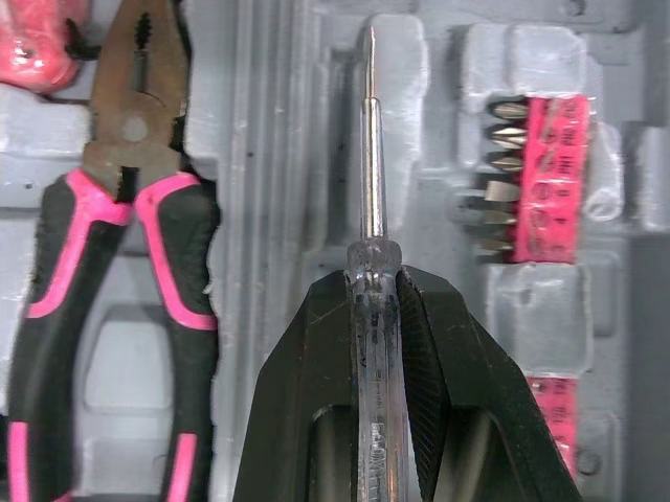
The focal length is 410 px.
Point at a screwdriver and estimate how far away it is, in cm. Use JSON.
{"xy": [373, 256], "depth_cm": 9.9}
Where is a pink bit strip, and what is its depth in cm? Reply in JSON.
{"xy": [94, 206], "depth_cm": 10.7}
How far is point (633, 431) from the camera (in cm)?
12.0
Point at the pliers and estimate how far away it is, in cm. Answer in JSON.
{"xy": [138, 101], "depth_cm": 11.1}
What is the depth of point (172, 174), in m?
0.11
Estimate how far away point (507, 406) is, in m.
0.06
